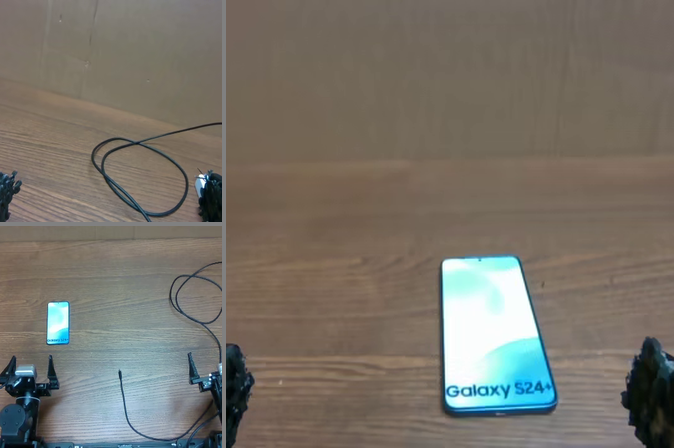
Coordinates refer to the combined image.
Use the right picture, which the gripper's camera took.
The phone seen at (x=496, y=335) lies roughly 219 millimeters from the fingertips.
